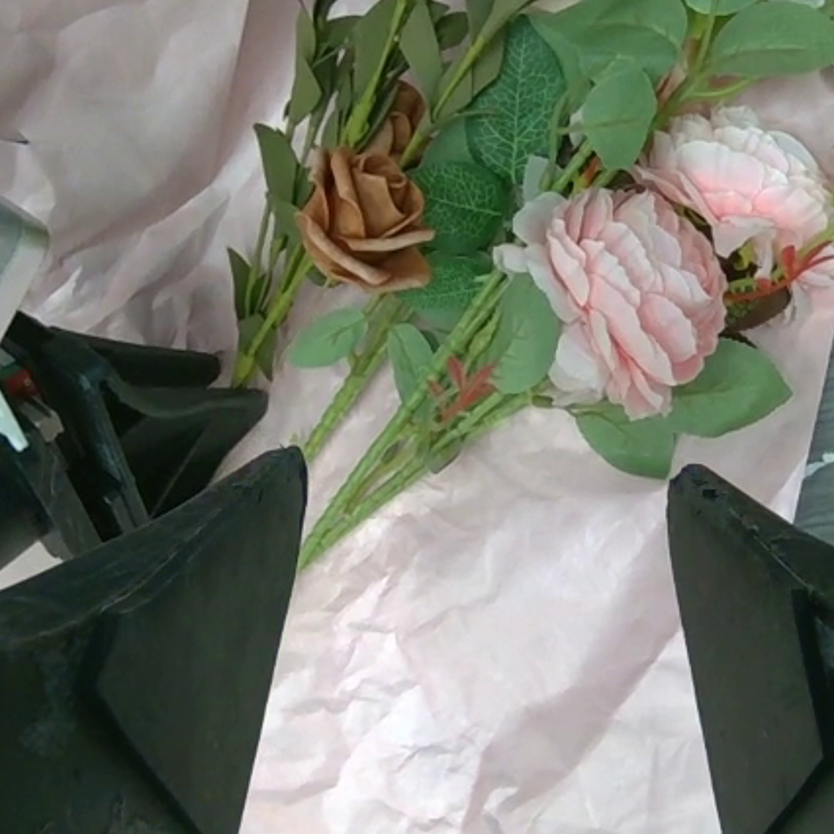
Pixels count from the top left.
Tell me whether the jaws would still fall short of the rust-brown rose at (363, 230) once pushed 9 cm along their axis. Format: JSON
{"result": true}
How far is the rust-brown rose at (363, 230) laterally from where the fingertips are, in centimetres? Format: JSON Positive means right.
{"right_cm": -4.1}
